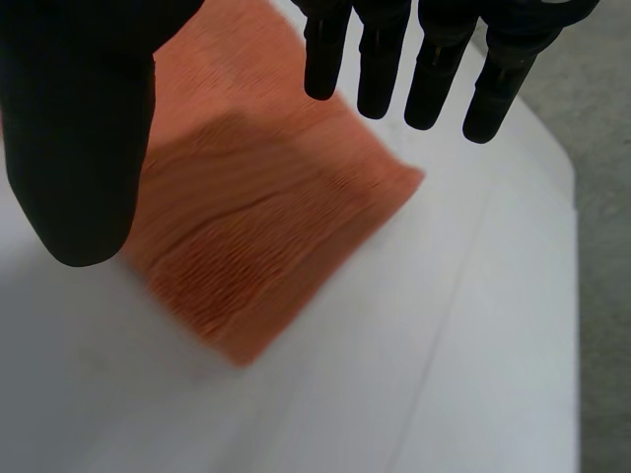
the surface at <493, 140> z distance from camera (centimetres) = 42
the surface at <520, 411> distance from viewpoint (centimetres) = 24
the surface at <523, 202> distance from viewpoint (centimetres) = 39
